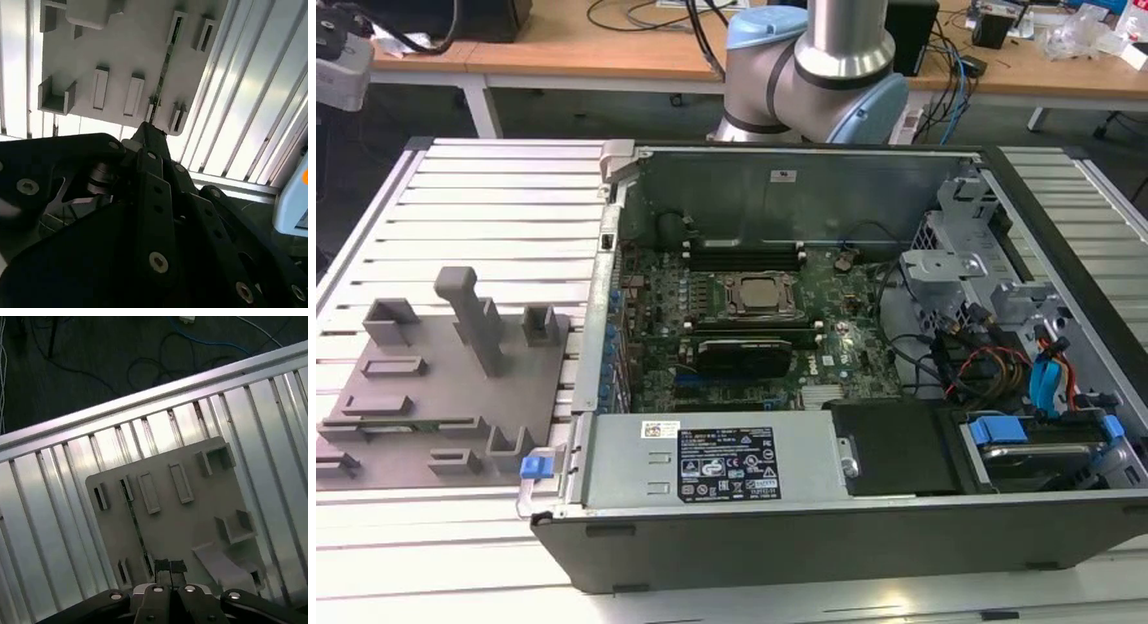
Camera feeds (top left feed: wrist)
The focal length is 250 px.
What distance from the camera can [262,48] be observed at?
1.087ft

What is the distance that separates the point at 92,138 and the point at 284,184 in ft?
1.380

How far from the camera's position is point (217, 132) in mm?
392

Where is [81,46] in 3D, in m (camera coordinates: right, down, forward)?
(-0.091, -0.134, 0.309)

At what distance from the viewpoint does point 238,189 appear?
0.451 metres

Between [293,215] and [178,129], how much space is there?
24.5 centimetres

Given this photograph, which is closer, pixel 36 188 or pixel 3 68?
pixel 36 188

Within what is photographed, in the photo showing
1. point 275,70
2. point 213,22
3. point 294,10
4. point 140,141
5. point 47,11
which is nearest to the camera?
point 140,141

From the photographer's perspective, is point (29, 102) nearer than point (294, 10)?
No

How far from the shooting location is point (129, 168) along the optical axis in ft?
0.366

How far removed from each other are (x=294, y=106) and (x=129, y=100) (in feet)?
0.767

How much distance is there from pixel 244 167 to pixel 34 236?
400 mm

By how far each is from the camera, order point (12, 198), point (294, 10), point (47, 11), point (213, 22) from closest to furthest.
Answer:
point (12, 198) < point (47, 11) < point (213, 22) < point (294, 10)

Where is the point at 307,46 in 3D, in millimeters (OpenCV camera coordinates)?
(193, -136, 333)

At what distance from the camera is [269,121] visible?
15.15 inches

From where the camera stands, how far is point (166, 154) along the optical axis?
0.462ft

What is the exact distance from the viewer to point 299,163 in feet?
1.293

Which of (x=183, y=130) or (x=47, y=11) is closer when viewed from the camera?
(x=47, y=11)

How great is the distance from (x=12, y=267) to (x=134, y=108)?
1.002 feet

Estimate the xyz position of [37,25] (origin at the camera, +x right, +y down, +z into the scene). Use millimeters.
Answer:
(-145, -160, 301)

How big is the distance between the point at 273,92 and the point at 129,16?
0.714 ft

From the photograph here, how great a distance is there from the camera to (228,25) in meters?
0.316

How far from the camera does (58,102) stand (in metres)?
0.326
